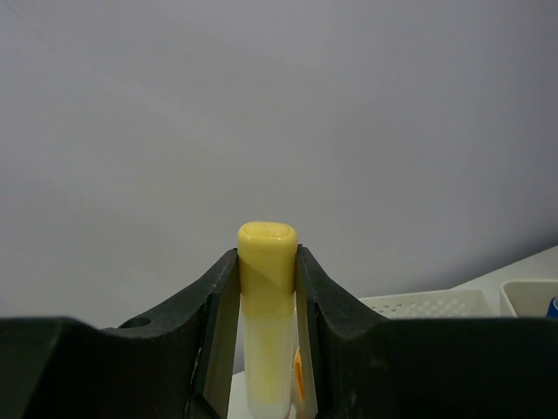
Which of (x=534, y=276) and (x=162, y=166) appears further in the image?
(x=534, y=276)

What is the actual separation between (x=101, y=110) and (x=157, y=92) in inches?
2.02

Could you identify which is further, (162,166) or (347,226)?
(347,226)

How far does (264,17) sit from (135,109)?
0.140 m

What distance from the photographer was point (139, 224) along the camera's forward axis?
34.8 cm

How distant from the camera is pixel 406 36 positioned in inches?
12.75

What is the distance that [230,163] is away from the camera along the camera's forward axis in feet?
1.117

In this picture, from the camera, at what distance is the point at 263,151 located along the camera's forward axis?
34.2 cm

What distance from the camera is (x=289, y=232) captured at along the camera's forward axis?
0.440 feet

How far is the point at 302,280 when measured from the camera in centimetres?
10.6

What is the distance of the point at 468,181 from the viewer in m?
0.398

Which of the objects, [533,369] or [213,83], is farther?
[213,83]

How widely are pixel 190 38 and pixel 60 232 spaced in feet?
0.733

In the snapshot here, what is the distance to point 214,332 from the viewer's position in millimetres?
83

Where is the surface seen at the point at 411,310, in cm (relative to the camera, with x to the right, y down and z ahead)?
(12.2, 9.2, 32.0)

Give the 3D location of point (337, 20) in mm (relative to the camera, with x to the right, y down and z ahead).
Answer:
(51, -172, 308)

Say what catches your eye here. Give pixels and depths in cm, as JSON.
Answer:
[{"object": "yellow marker", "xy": [268, 263], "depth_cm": 13.2}]

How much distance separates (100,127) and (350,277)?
12.30 inches
